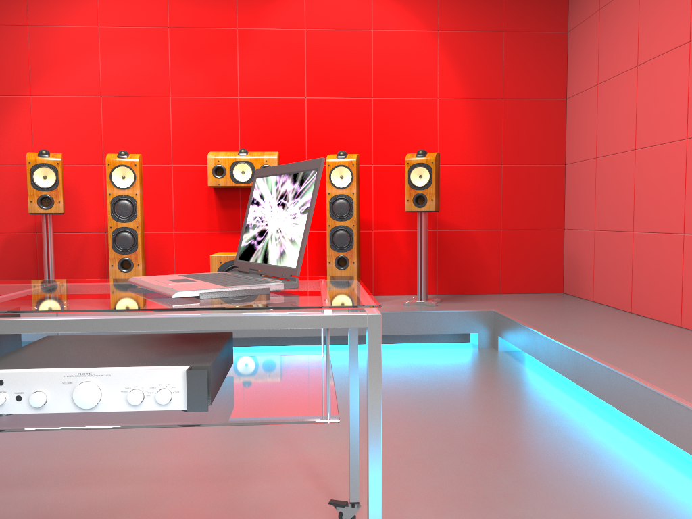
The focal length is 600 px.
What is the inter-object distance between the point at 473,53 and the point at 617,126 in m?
1.26

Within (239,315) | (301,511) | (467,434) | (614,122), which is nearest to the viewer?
(239,315)

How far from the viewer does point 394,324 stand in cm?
384

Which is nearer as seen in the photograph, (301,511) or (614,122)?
(301,511)

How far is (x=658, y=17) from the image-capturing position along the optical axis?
339 cm

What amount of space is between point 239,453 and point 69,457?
0.60m

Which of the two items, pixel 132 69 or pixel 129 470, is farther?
pixel 132 69

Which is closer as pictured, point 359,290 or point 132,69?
point 359,290

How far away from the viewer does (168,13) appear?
4384 mm

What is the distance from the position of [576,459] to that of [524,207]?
112 inches

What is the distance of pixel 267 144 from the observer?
4.49m

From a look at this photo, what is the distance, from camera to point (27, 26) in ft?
14.2

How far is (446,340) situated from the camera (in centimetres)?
407

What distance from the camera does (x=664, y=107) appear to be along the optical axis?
131 inches

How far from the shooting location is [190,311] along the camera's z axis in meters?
3.87

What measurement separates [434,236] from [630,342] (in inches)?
77.5

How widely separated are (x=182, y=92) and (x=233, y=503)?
11.2 feet

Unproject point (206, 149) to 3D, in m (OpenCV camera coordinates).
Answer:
(-1.04, -0.82, 4.46)

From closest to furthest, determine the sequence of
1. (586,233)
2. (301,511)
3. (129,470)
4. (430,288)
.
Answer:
(301,511) < (129,470) < (586,233) < (430,288)

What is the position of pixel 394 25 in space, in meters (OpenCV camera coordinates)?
(0.36, -1.75, 4.48)

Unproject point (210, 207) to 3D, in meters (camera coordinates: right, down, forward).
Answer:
(-1.02, -0.39, 4.49)

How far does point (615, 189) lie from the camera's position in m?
3.88

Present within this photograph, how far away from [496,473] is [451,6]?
364 centimetres
